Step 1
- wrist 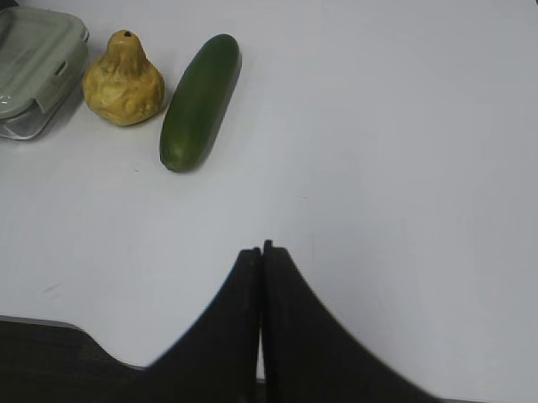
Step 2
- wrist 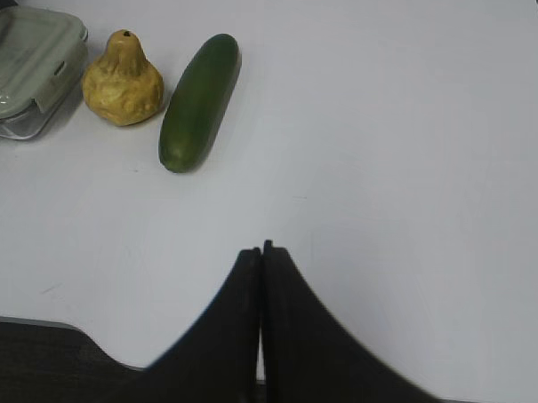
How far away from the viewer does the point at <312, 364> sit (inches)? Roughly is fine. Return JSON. {"estimate_in": 3}
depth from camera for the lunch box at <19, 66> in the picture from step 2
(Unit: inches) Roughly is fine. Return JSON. {"estimate_in": 16}
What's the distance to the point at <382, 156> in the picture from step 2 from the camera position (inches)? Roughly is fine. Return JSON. {"estimate_in": 17}
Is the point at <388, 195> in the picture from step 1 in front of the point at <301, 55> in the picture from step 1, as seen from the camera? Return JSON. {"estimate": true}
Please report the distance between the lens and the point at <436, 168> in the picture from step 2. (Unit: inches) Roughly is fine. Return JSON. {"estimate_in": 16}
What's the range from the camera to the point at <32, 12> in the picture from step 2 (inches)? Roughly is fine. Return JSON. {"estimate_in": 17}
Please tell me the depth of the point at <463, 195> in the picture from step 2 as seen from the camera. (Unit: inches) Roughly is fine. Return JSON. {"estimate_in": 16}
